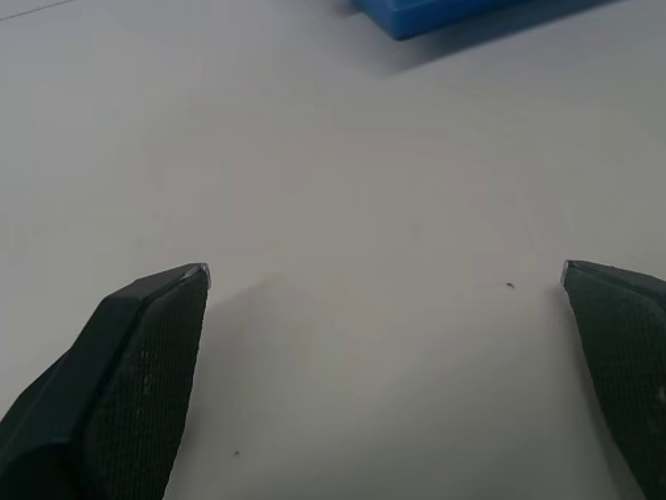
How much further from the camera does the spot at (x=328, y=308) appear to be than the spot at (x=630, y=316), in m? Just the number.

0.039

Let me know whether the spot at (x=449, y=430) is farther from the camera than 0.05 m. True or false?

True

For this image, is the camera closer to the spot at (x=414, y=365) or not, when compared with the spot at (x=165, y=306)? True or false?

False

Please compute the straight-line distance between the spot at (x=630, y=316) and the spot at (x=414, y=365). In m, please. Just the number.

0.042

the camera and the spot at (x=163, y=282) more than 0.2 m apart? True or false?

False

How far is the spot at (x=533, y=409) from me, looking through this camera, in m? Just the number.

0.097

